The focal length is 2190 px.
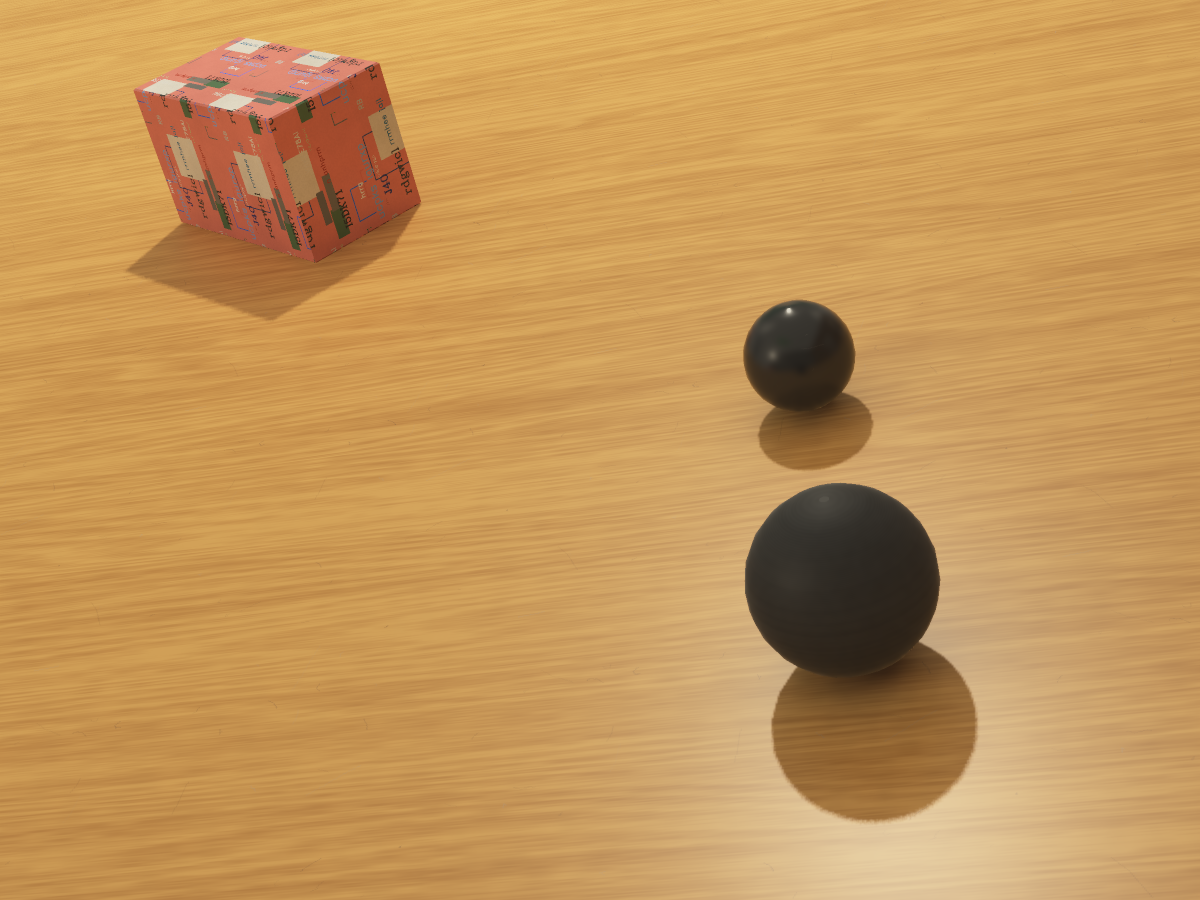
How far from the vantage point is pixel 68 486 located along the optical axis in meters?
0.87

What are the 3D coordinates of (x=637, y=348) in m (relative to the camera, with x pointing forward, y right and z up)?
(0.858, 0.015, 0.040)

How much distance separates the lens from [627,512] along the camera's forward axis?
756mm

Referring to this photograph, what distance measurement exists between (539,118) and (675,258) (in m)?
0.20

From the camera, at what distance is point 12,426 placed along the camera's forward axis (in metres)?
0.93

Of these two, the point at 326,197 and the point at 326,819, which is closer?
the point at 326,819

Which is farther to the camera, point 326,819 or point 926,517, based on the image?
point 926,517

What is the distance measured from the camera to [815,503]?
0.63 meters

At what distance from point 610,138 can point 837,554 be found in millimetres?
474

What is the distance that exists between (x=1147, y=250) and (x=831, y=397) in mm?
149

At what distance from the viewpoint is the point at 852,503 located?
624 mm

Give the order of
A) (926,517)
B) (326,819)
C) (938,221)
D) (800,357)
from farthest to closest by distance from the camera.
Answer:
(938,221)
(800,357)
(926,517)
(326,819)

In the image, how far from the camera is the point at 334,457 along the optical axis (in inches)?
33.06

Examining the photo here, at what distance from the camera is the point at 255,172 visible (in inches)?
39.43

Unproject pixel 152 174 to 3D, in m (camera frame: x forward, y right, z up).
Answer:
(1.156, -0.236, 0.145)

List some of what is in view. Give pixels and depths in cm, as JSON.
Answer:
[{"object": "ball", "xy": [842, 580], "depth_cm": 61.3}]

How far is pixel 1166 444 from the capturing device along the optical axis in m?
0.71

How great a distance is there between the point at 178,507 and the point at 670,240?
0.796ft
